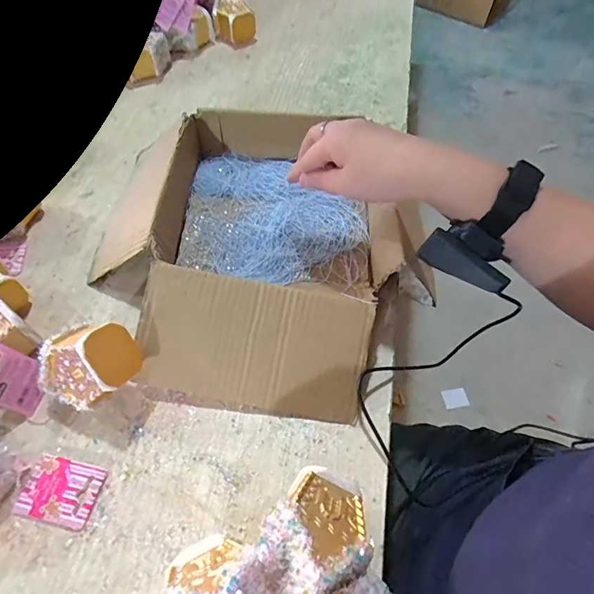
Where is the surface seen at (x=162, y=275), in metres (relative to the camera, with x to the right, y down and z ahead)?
(-0.125, -0.020, 0.385)

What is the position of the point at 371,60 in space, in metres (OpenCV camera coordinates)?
(0.127, -0.404, 0.705)

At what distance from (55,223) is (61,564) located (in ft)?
1.178

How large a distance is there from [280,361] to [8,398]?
236 millimetres

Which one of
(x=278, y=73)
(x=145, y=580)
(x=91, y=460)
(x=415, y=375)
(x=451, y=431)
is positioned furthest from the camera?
(x=415, y=375)

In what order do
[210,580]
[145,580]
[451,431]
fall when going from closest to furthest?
1. [210,580]
2. [145,580]
3. [451,431]

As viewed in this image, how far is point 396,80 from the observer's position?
2.206 feet

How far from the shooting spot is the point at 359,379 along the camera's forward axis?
0.374m

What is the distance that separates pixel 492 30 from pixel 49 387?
8.125 feet

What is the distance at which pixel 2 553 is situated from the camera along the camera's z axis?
1.044ft

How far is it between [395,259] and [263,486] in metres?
0.237

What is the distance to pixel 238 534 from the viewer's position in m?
0.326

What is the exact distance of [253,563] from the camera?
257 millimetres

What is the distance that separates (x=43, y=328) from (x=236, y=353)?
8.21 inches

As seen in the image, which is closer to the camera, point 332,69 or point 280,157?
point 280,157

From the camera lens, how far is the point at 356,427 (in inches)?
14.63

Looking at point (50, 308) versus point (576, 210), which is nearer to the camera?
point (576, 210)

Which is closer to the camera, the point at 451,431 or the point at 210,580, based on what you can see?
the point at 210,580

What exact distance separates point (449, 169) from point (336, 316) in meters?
0.154

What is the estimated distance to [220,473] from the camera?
35.0 centimetres

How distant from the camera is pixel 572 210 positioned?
0.315 m

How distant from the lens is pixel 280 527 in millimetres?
266

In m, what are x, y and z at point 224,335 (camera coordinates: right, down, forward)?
(-0.066, 0.035, 0.381)
